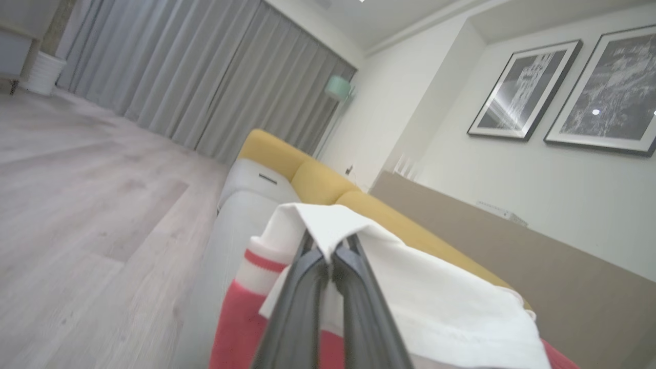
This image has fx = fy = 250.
Prompt: How far is the spot at (476, 21) to the spot at (277, 102) (feet)?
Response: 8.0 feet.

Prompt: Can you tell how much farther the camera is from the spot at (476, 119) than from the spot at (134, 313) (feet)?
Response: 2.9 feet.

Prompt: Need to know the nearer one: the spot at (277, 102) or the spot at (564, 143).
Response: The spot at (564, 143).

Prompt: which of the spot at (476, 21) and the spot at (574, 141) does the camera see from farther away
Response: The spot at (476, 21).

Prompt: In the actual world, the spot at (564, 143) is how far from the spot at (195, 35) (feet)?
Response: 12.0 feet.

Prompt: Give the depth of the spot at (195, 35) relative to the camera. Measure in feet.
Response: 9.6 feet.

